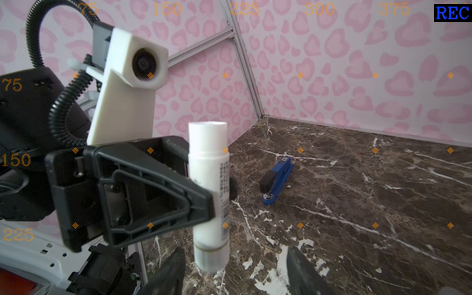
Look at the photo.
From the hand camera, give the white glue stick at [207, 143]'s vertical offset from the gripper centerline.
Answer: It's 4.8 cm up.
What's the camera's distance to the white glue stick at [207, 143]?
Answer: I'd say 9.2 cm.
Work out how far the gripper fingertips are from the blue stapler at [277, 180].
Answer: Close to 39.4 cm.
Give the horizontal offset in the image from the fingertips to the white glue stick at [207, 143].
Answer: It comes to 1.4 cm to the left.
